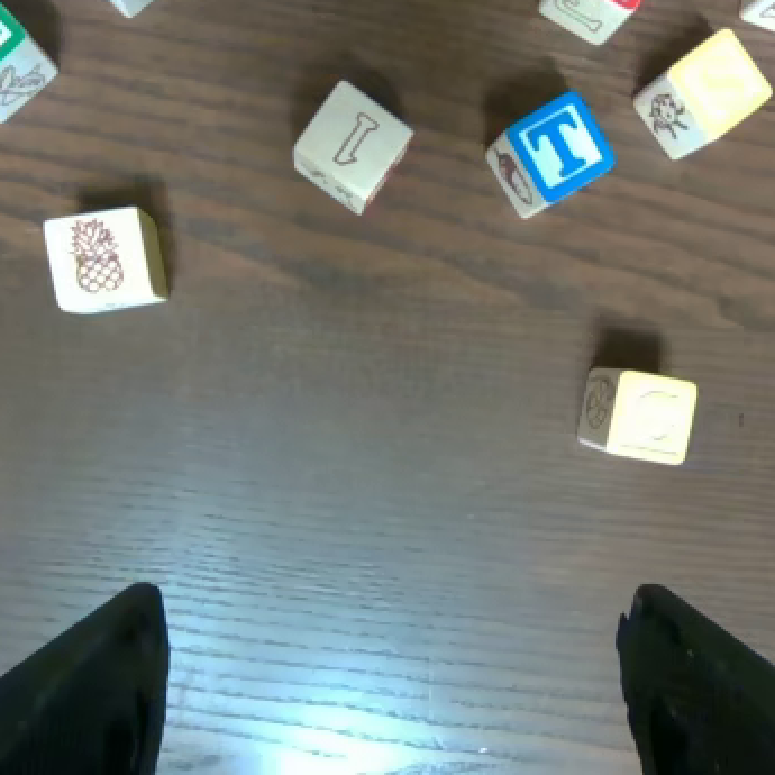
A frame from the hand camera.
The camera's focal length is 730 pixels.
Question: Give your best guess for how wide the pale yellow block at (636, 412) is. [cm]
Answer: 4.1 cm

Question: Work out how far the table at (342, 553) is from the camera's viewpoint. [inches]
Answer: 10.9 in

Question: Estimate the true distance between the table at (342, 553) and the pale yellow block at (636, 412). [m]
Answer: 0.120 m

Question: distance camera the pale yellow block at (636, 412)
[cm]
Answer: 25.7 cm

